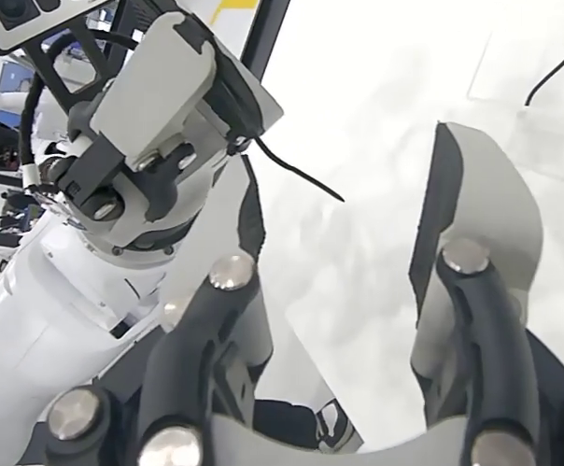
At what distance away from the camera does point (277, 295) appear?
0.43 m

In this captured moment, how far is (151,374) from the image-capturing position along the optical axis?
78 mm

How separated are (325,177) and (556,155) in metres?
0.21

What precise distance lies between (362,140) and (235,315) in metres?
0.28

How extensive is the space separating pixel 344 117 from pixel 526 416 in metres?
0.34

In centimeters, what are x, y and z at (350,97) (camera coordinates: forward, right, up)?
(37.5, 5.2, 10.7)

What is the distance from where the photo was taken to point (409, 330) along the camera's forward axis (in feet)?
0.91

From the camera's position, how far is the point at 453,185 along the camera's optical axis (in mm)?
92

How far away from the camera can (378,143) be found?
1.090ft

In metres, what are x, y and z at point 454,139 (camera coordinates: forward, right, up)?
(0.097, 0.037, 0.019)

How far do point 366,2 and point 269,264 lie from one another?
263 mm

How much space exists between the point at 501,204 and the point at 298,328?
317 mm

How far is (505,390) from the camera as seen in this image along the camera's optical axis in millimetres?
66

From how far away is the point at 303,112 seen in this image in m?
0.45

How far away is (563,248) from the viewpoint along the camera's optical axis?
19.7cm

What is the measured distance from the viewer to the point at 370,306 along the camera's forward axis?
0.31m

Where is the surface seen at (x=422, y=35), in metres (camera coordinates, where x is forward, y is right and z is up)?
(0.304, 0.097, 0.137)
